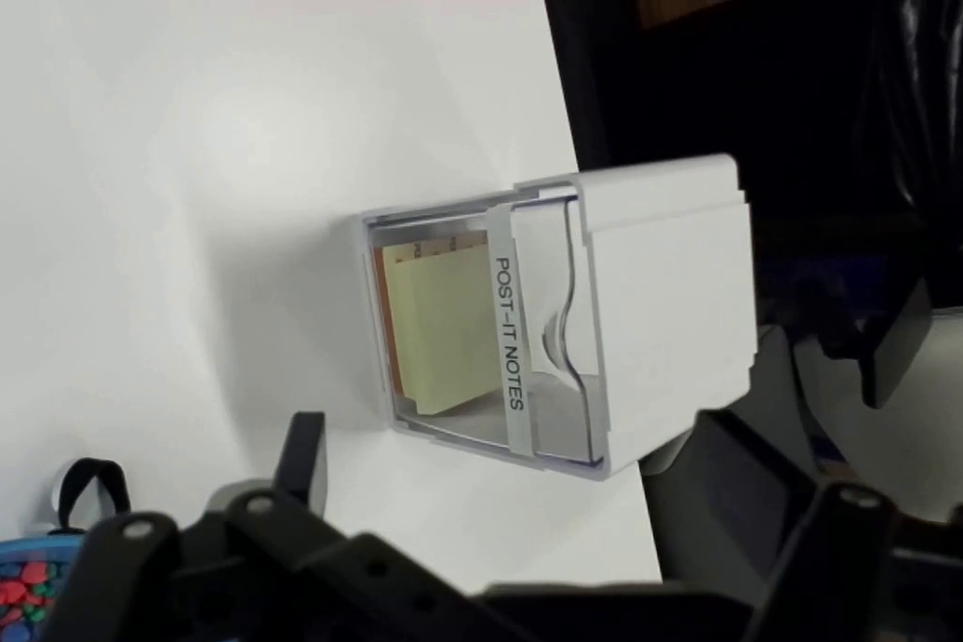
Teleop here, how wide is the white Post-it box so I can set the jaws? Measure in inches.
Answer:
4.5 inches
how long the white Post-it box in real life
Measure in inches.
Answer:
7.0 inches
Any idea how far the white Post-it box near [569, 333] is from the round blue plastic bowl near [57, 547]? Measure in inches.
Answer:
7.4 inches
What's the camera depth reading for the round blue plastic bowl? Measure in inches.
Answer:
8.4 inches
